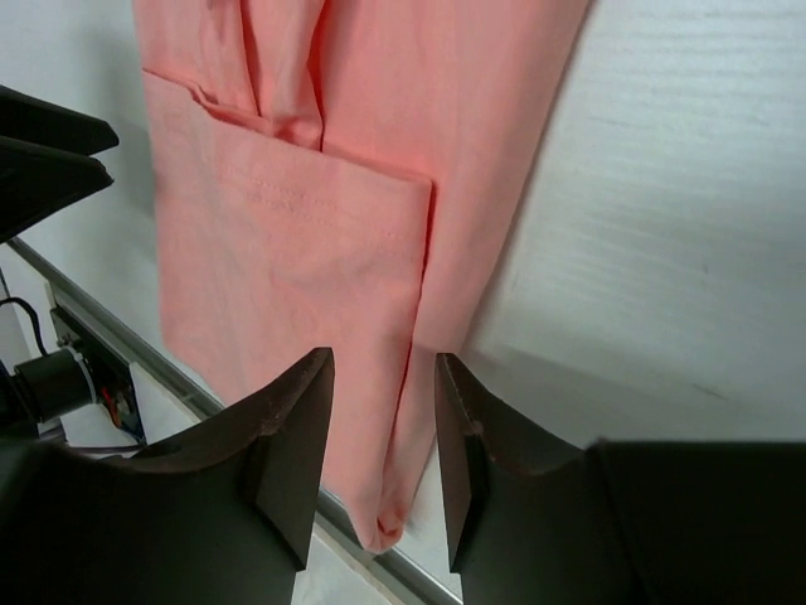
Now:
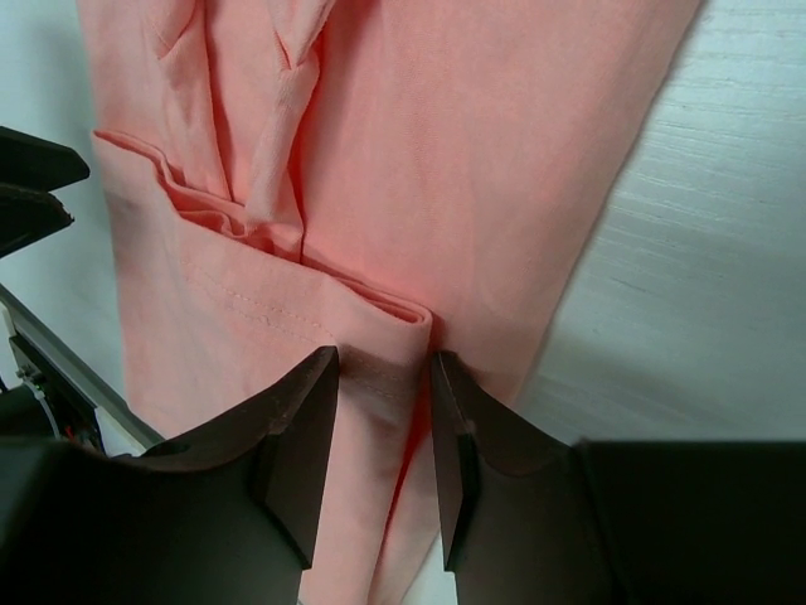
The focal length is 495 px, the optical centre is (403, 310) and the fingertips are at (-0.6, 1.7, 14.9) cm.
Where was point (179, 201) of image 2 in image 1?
[213, 111]
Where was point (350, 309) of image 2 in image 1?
[363, 183]
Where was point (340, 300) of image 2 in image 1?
[354, 177]
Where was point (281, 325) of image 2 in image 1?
[302, 211]
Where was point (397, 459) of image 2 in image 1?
[406, 325]
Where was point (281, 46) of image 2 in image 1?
out of view
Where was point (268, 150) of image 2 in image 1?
[292, 40]
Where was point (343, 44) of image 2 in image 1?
out of view
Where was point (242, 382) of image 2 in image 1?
[268, 271]
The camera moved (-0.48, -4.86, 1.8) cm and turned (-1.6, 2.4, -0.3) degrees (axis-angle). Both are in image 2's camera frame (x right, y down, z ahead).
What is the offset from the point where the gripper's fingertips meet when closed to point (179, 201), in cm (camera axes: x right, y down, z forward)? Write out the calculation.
Same point in image 1: (213, 111)
Lens distortion: small
Corrected for the turn = (213, 111) rotated by (1.6, -2.4, 0.3) degrees = (187, 90)
Disparity in y = 90 - 201 = -111 px
Pixels from centre = 90 - 310 = -220 px
Depth = (focal length · move down - pixels from centre · move ahead) / disparity = (495 · (-4.86) - (-220) · 1.8) / (-111) = (-2405.7 - (-396)) / (-111) = -2009.7 / (-111) = 18.1 cm
Right of the camera = (x - centre x) · depth / focal length = (179 - 403) · 18.1 / 495 = -8.2 cm
Down from the camera = (y - centre y) · depth / focal length = (201 - 310) · 18.1 / 495 = -4.0 cm
Offset = (right, down, depth) - fingertips = (-8.2, -4.0, 18.1) - (-0.6, 1.7, 14.9) = (-7.6, -5.7, 3.2) cm
Between the fingers? no
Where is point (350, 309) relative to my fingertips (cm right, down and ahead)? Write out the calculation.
Same point in image 1: (363, 183)
Lens distortion: small
Corrected for the turn = (363, 183) rotated by (1.6, -2.4, 0.3) degrees = (342, 167)
Disparity in y = 167 - 309 = -142 px
Pixels from centre = 167 - 310 = -143 px
Depth = (focal length · move down - pixels from centre · move ahead) / disparity = (495 · (-4.86) - (-143) · 1.8) / (-142) = (-2405.7 - (-257.4)) / (-142) = -2148.3 / (-142) = 15.1 cm
Right of the camera = (x - centre x) · depth / focal length = (350 - 403) · 15.1 / 495 = -1.6 cm
Down from the camera = (y - centre y) · depth / focal length = (309 - 310) · 15.1 / 495 = 0.0 cm
Offset = (right, down, depth) - fingertips = (-1.6, 0.0, 15.1) - (-0.6, 1.7, 14.9) = (-1.0, -1.7, 0.2) cm
Between the fingers? maybe
